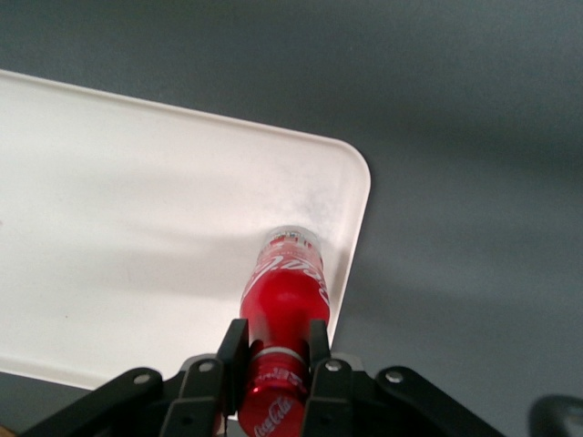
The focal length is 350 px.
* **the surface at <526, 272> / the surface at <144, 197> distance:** 33.5 cm
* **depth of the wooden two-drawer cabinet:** Not found
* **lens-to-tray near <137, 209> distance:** 30.1 cm
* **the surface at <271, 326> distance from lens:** 15.0 cm
